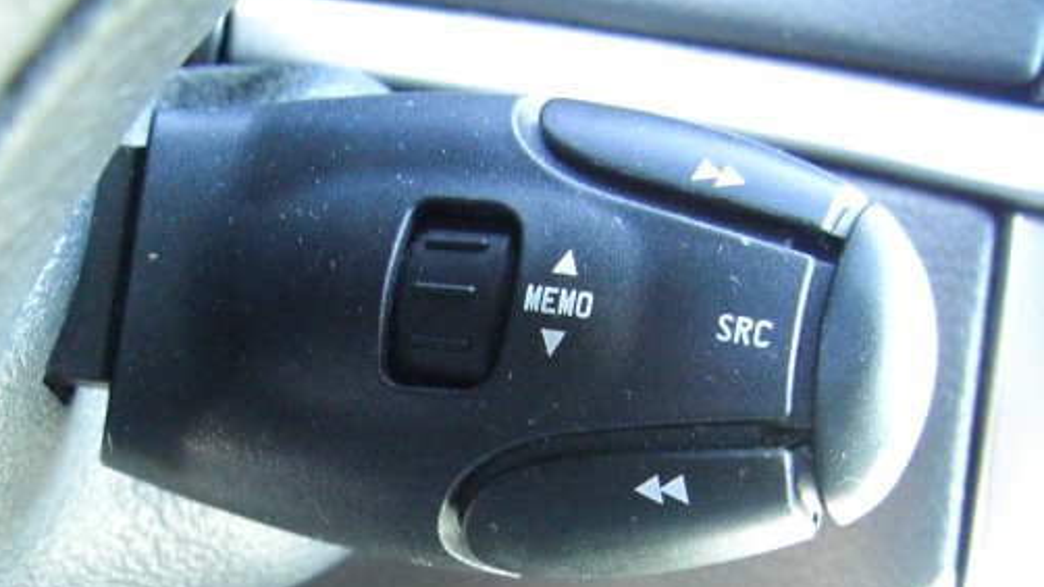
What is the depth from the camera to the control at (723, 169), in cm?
14.9
